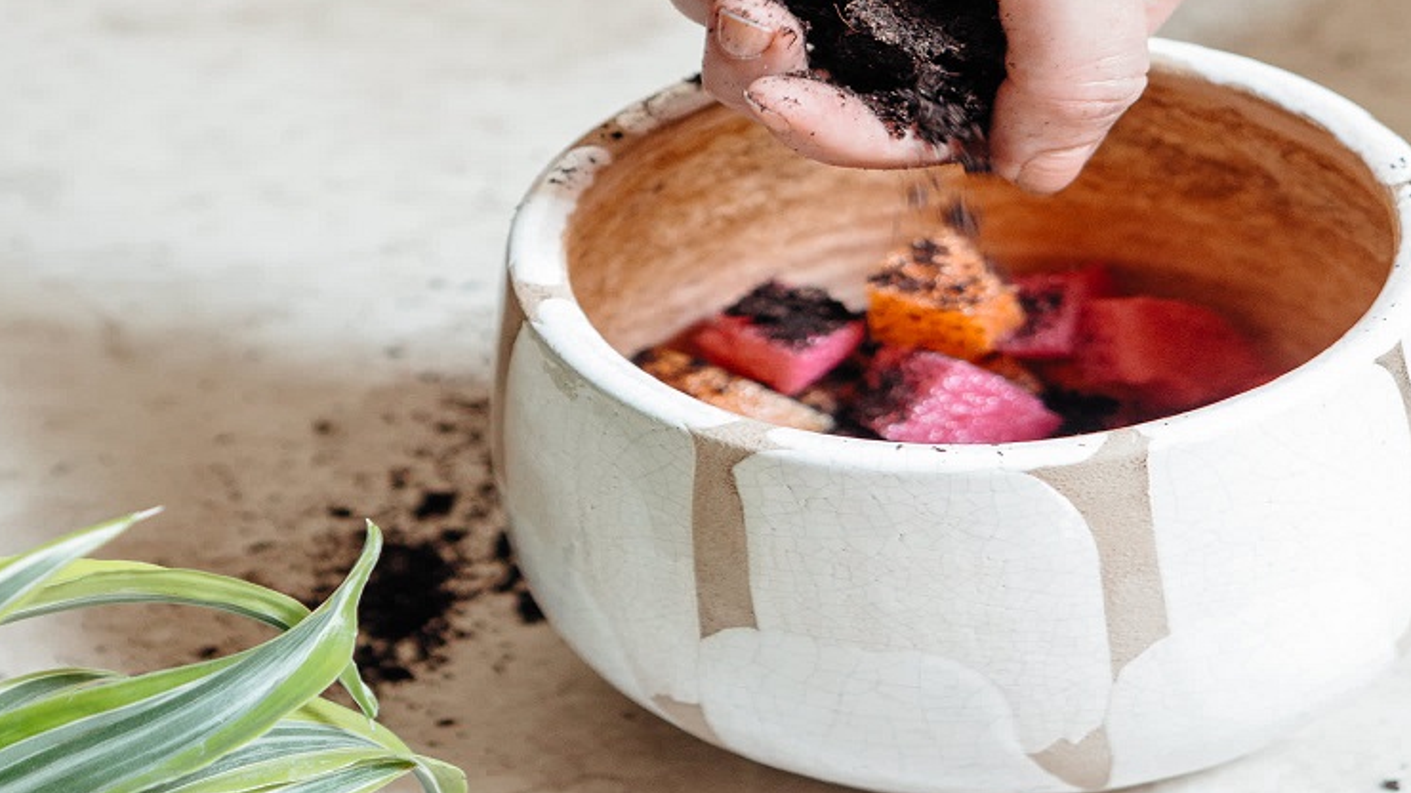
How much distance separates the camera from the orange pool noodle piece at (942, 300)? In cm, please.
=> 69 cm
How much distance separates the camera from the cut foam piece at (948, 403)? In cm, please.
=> 66 cm
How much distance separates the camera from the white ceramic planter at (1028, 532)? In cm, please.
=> 58 cm
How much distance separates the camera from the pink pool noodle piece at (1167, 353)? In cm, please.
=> 70 cm
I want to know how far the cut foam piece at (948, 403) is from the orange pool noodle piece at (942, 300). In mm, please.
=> 37 mm
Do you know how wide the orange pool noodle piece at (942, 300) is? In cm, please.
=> 3 cm
